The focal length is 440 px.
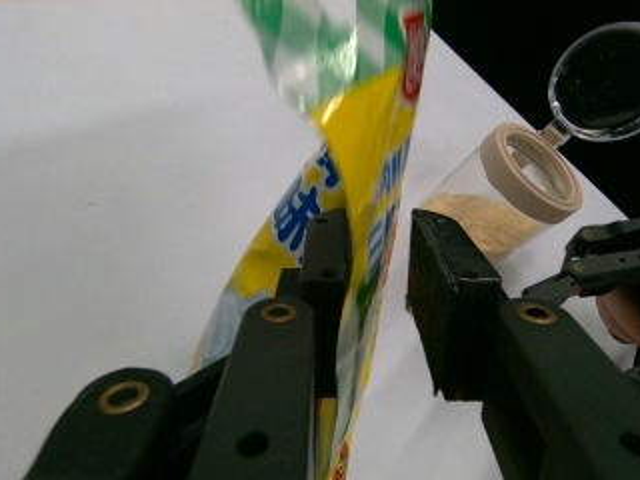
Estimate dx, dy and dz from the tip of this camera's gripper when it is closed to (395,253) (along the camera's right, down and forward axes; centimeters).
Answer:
(4.2, 0.8, 21.0)

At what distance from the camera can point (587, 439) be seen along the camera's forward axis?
0.154ft

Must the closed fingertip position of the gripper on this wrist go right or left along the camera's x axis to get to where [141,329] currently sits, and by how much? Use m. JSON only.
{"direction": "left", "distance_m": 0.102}

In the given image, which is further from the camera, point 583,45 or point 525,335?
point 583,45

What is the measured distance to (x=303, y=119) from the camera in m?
0.36

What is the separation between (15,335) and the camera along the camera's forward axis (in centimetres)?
19.2

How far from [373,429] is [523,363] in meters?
0.20

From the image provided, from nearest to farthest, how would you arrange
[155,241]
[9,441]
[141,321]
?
[9,441], [141,321], [155,241]

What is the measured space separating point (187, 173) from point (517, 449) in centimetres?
25.4

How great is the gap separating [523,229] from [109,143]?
27.4 centimetres

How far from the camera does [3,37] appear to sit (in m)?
0.28

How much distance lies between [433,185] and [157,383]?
14.20 inches

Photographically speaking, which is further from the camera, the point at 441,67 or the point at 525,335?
the point at 441,67

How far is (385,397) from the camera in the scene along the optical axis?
0.833ft

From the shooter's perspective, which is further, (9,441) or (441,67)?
(441,67)

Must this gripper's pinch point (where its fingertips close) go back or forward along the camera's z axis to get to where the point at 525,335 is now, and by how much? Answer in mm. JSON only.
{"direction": "back", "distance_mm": 46}

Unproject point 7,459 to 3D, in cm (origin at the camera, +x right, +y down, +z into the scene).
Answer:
(-11.9, 8.4, 16.9)

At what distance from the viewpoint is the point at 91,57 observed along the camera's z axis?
297 mm

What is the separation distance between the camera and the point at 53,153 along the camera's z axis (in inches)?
9.70

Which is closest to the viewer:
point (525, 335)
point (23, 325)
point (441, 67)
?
point (525, 335)

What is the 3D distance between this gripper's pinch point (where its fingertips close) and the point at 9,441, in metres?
0.17

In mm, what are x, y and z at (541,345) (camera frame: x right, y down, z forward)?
(33, 15, 62)

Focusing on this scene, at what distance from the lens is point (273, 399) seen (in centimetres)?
5.4

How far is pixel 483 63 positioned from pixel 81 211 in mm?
686

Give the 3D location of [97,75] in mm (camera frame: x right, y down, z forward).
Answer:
(-147, -109, 291)

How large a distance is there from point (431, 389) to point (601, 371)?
23.0 cm

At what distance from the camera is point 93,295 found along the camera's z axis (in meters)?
0.21
